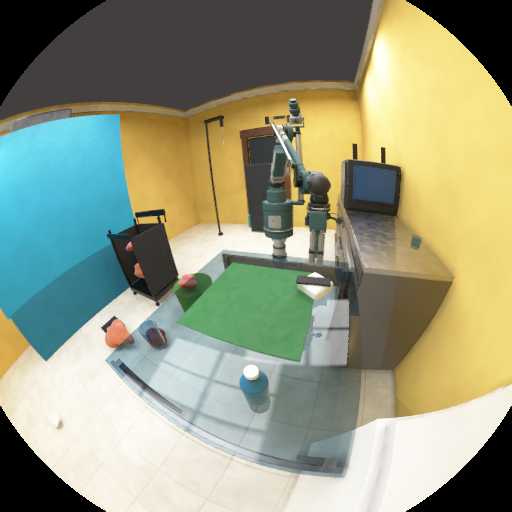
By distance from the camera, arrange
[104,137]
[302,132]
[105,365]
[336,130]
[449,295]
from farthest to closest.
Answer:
1. [302,132]
2. [336,130]
3. [104,137]
4. [105,365]
5. [449,295]

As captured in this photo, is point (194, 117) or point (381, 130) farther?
point (194, 117)

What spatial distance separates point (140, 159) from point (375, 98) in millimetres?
4033

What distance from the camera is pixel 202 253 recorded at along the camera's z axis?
2.975m

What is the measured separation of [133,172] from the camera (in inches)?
101.54

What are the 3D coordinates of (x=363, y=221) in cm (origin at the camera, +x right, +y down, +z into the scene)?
(85.2, -27.3, 122.2)

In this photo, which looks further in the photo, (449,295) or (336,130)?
(336,130)

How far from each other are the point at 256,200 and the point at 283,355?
10.308 ft

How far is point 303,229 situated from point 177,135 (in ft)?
12.252

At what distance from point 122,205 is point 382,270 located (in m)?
2.820

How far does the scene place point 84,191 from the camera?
133.5cm

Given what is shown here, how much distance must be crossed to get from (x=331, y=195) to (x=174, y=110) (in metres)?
4.170

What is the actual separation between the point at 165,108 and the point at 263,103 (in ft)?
7.361

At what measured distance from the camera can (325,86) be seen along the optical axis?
6.851 ft

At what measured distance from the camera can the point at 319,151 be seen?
2.877 metres

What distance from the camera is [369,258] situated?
730mm

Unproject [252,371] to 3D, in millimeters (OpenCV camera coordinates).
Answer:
(-7, 242, 320)

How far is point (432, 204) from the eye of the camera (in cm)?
69.8

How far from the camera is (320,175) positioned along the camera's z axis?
1.861 ft

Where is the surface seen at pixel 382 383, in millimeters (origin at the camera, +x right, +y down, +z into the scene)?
(909, 916, 819)

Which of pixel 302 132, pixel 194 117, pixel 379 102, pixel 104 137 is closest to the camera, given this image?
pixel 379 102

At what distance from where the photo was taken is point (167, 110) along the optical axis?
9.068ft

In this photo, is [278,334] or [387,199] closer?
[278,334]
